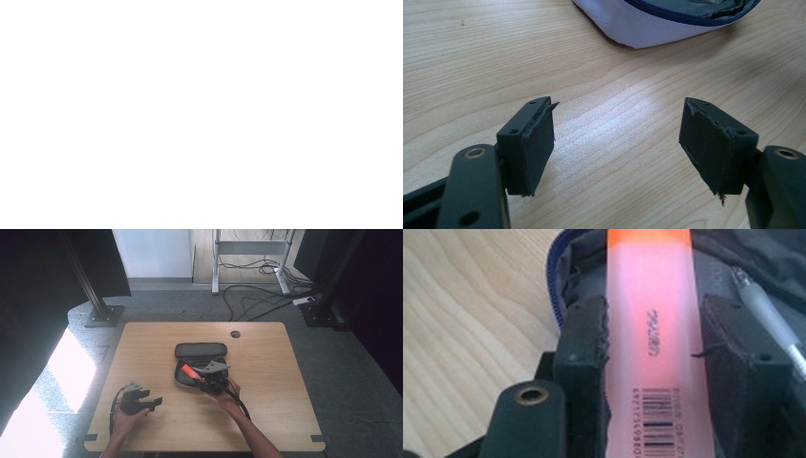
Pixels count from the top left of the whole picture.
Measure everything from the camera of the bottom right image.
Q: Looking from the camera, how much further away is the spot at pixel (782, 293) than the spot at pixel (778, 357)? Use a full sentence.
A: The depth gap between the spot at pixel (778, 357) and the farther spot at pixel (782, 293) is 13.0 cm.
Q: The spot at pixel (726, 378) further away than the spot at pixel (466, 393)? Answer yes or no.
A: No
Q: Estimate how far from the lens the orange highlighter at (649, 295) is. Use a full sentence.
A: In this image, the depth of the orange highlighter at (649, 295) is roughly 9.5 cm.
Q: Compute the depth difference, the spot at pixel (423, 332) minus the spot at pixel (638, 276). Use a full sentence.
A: Behind the spot at pixel (638, 276), at a greater camera distance, sits the spot at pixel (423, 332), by 12.1 cm.
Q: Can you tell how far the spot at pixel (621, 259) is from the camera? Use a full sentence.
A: Relative to the camera, the spot at pixel (621, 259) sits at a depth of 10.0 cm.
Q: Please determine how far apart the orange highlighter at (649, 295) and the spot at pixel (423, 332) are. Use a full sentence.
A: Measured point to point, the orange highlighter at (649, 295) and the spot at pixel (423, 332) are 16.3 cm apart.
